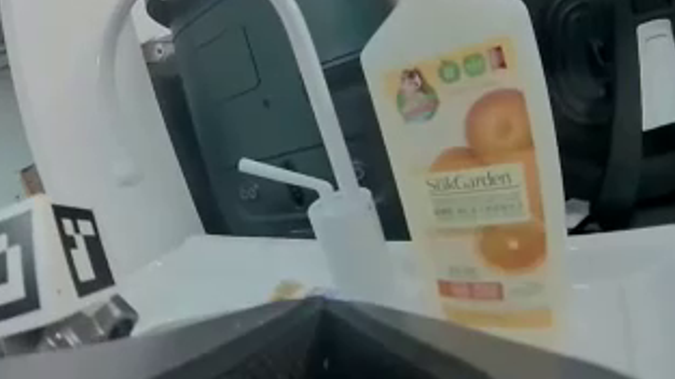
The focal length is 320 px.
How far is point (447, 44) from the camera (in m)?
0.157
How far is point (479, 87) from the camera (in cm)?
15.4
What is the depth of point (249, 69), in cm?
57.0
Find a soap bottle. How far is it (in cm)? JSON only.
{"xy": [451, 63], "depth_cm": 15.8}
